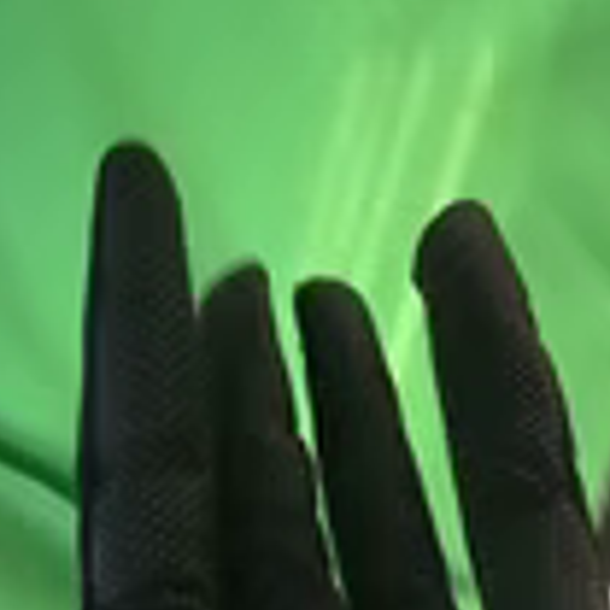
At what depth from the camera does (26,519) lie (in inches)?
49.73

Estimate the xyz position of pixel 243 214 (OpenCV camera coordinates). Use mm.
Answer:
(-106, -91, 1241)

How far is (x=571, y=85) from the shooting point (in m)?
1.25

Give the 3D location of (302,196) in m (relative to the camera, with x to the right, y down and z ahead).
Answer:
(0.000, -0.110, 1.241)

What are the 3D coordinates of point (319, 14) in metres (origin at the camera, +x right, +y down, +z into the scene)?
(0.031, -0.290, 1.213)

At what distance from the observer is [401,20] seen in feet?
4.01

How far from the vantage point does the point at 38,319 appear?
124.7 centimetres

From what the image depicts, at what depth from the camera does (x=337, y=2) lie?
121.3 centimetres

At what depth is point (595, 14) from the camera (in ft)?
4.07

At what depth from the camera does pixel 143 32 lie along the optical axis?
1206 mm

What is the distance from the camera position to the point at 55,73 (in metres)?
1.20

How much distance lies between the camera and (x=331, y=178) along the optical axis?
123.9 centimetres

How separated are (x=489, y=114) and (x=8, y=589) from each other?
1.01 metres
